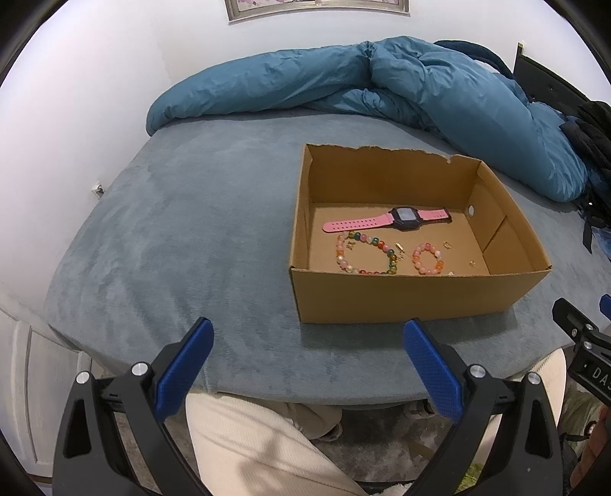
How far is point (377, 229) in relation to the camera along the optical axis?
0.348 metres

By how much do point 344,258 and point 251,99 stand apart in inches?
24.10

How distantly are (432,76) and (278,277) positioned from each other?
57.4 centimetres

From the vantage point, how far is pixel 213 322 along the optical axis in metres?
0.274

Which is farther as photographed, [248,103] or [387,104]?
[248,103]

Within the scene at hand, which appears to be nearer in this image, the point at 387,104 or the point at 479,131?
the point at 479,131

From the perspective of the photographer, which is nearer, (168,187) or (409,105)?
(168,187)

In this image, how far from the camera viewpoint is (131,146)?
3.827ft

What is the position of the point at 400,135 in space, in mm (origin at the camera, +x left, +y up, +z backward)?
(-257, 336, -546)

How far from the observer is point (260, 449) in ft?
0.712

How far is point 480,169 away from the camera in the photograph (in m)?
0.287

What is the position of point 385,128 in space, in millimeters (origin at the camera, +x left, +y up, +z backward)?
(-227, 374, -575)

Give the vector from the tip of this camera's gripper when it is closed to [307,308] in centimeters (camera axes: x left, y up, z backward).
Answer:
(-0.2, -1.5, -10.4)

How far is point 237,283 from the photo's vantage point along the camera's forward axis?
1.009 feet

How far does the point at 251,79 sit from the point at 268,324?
70.2cm

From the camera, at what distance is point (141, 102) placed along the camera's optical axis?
1.125 m

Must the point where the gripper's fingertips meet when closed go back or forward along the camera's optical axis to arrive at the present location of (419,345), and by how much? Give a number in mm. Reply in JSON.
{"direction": "back", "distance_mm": 40}

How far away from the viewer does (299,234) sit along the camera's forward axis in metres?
0.233

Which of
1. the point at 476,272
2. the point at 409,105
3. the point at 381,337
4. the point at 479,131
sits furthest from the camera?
the point at 409,105

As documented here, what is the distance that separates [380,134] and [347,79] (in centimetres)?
22.1

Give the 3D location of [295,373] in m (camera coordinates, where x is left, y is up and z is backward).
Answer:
(0.011, -0.130, -0.244)

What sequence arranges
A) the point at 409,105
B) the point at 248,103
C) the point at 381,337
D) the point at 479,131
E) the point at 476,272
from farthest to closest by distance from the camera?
the point at 248,103
the point at 409,105
the point at 479,131
the point at 476,272
the point at 381,337

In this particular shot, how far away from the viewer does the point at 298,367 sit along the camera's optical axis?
248 millimetres

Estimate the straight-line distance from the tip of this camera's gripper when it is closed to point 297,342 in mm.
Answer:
145

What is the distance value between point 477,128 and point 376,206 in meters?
0.357

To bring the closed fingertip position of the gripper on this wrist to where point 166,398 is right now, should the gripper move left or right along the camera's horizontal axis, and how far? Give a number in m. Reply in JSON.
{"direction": "left", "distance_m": 0.047}

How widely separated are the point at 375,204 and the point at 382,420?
0.662 meters
